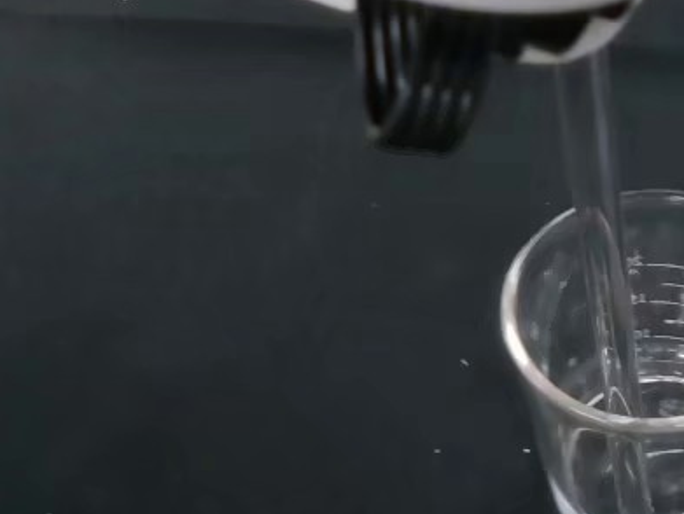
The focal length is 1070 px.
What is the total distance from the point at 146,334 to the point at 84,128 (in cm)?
12.9

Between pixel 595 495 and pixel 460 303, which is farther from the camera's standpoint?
pixel 460 303

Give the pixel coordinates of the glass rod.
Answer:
[609,306]

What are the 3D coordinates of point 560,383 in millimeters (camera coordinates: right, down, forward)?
(61, 35, 299)

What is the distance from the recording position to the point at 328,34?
19.13 inches

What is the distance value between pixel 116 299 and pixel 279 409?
9.1 centimetres

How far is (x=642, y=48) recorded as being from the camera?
43.1 cm

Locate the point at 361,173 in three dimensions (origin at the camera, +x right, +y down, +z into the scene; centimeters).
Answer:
(0.8, -3.3, 42.7)

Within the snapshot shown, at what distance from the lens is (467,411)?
0.349 meters

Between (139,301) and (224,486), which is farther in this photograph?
(139,301)

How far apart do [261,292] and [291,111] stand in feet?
0.318

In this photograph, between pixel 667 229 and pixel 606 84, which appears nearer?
pixel 667 229

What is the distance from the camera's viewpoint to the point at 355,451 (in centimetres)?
35.1

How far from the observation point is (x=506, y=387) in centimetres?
35.1

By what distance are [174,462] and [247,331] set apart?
5.5 cm

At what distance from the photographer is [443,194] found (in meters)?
0.409

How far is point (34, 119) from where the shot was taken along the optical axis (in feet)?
1.644

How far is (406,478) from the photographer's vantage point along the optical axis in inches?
13.43
